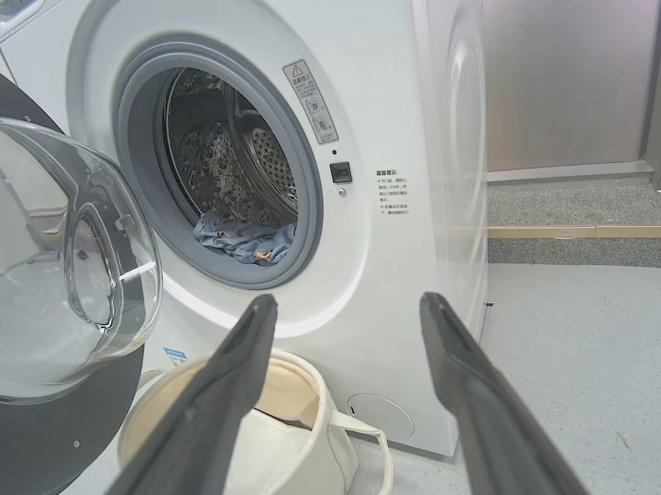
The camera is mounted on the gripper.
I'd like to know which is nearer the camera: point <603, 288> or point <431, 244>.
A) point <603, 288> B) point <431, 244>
B)
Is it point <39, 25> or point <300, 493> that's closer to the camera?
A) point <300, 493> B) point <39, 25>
A)
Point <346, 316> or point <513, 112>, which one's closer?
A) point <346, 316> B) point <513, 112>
A)
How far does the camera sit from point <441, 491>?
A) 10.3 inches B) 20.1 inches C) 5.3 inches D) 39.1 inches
B)
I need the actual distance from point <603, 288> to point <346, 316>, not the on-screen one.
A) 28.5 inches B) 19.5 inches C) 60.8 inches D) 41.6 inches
A)
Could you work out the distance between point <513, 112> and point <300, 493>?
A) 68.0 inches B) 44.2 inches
B)
